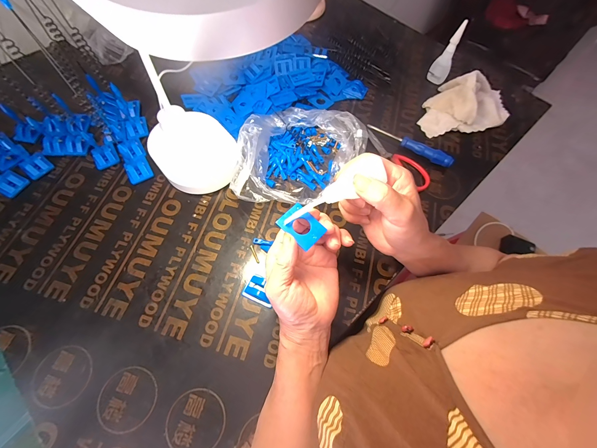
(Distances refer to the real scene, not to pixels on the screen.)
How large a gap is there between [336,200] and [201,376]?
255 mm

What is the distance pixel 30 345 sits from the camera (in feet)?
1.041

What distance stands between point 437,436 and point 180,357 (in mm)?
275

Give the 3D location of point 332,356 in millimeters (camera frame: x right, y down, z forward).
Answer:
(37, 143, 287)

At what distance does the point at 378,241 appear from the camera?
301 mm

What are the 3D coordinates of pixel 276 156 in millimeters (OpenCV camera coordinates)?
(-35, -110, 435)

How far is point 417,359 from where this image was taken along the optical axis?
21.7 centimetres

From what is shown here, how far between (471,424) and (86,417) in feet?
1.210

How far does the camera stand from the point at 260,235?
38.6cm

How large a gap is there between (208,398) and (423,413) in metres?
0.233

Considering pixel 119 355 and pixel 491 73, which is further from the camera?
pixel 491 73

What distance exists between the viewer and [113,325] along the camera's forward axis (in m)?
0.329

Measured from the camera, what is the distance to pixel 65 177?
1.378 feet

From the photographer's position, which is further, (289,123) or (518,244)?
(518,244)

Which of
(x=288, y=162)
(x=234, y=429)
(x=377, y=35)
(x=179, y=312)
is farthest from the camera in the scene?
(x=377, y=35)

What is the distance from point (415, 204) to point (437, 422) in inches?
6.88

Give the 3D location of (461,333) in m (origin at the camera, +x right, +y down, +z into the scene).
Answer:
(0.133, 0.089, 0.217)

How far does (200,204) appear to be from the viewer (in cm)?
40.6

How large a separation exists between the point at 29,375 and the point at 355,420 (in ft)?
1.200

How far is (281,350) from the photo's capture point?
0.276 metres

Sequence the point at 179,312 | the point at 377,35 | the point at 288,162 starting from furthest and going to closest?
the point at 377,35
the point at 288,162
the point at 179,312

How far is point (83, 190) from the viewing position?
0.410m

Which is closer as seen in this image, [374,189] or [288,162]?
[374,189]
